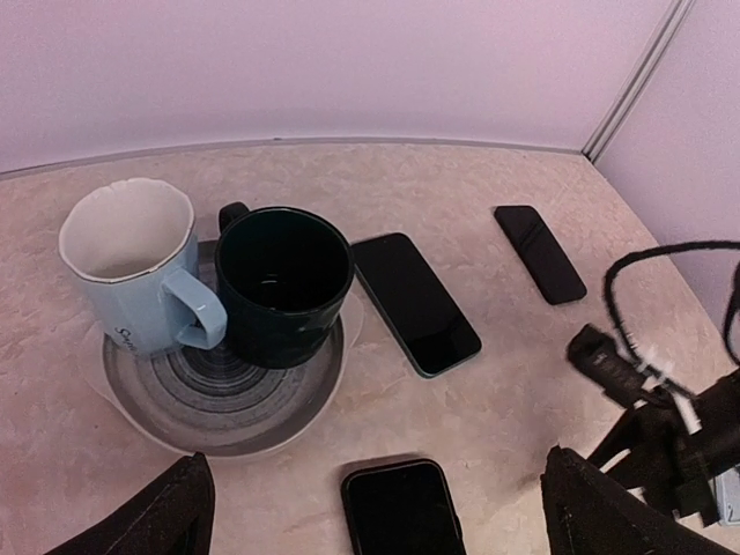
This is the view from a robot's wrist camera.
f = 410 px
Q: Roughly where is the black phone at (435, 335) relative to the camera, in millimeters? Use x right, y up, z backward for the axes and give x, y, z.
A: (56, -50, -353)
